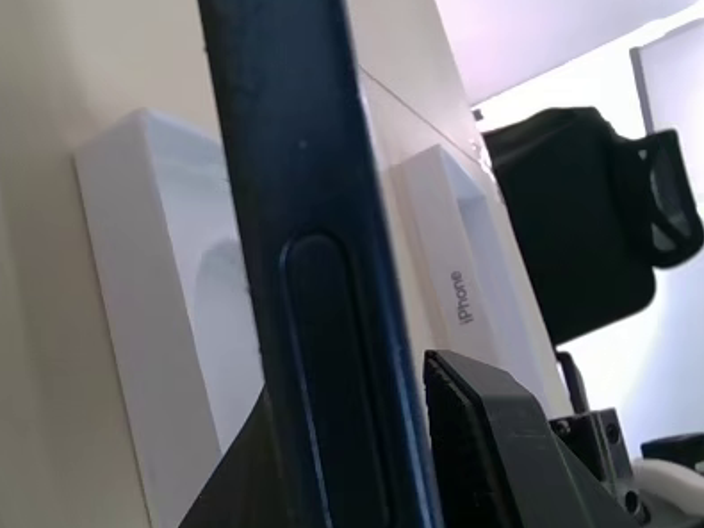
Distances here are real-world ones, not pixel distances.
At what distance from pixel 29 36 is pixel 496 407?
17.2 cm

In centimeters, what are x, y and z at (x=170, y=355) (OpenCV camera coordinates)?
(-4.4, 2.3, 17.0)

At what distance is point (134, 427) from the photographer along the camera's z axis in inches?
6.67

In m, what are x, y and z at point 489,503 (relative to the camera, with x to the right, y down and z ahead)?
(0.013, 0.022, 0.064)

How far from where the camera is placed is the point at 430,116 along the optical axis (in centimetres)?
59.6

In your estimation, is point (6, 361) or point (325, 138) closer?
point (325, 138)

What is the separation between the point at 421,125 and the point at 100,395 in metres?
0.435

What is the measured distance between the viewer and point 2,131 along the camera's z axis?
0.168 metres

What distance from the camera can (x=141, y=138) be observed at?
0.583 feet

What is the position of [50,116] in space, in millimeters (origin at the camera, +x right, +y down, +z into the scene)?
(-79, -39, 185)

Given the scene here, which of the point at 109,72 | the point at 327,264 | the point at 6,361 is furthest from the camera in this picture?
the point at 109,72

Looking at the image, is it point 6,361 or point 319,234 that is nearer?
point 319,234

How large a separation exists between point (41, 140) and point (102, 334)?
5.3 centimetres

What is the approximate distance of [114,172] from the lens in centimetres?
17.9

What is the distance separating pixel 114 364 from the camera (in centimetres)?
17.3

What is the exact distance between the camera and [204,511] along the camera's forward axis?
0.222 feet

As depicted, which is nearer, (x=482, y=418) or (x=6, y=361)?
(x=482, y=418)

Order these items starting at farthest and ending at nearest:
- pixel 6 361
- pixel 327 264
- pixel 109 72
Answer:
pixel 109 72 → pixel 6 361 → pixel 327 264

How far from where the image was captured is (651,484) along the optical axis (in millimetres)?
222

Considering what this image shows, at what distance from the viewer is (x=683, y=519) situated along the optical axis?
20.2cm

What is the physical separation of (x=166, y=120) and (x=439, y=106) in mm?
494

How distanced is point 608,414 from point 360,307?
0.640 feet
